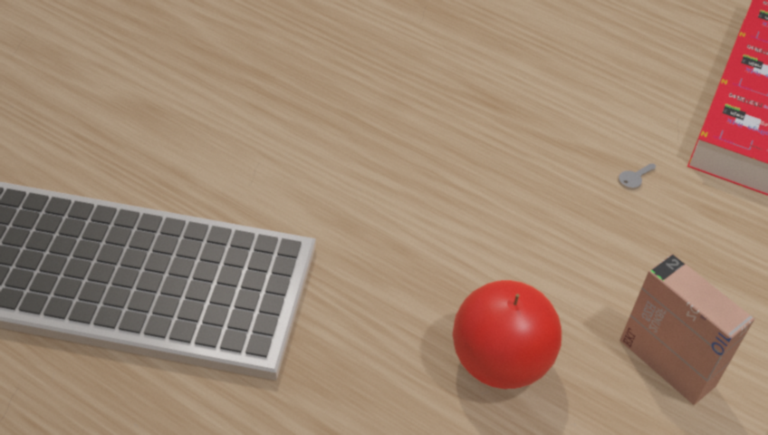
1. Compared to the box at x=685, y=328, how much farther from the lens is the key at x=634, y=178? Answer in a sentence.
From the viewpoint, the key at x=634, y=178 is farther than the box at x=685, y=328 by approximately 0.182 metres.
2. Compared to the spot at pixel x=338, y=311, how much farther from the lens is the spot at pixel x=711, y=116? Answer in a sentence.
From the viewpoint, the spot at pixel x=711, y=116 is farther than the spot at pixel x=338, y=311 by approximately 0.128 metres.
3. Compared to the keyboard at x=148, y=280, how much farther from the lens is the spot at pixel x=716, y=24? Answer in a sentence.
From the viewpoint, the spot at pixel x=716, y=24 is farther than the keyboard at x=148, y=280 by approximately 0.293 metres.
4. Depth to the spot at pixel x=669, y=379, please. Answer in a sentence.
The depth at the spot at pixel x=669, y=379 is 0.765 metres.
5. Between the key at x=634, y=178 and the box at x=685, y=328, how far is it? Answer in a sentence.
The 3D distance between the box at x=685, y=328 and the key at x=634, y=178 comes to 0.214 metres.
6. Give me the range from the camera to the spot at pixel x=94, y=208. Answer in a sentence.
The depth at the spot at pixel x=94, y=208 is 0.826 metres.
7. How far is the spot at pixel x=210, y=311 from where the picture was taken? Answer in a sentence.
The spot at pixel x=210, y=311 has a depth from the camera of 0.763 metres.
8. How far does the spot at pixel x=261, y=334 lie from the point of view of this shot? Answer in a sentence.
The spot at pixel x=261, y=334 has a depth from the camera of 0.756 metres.
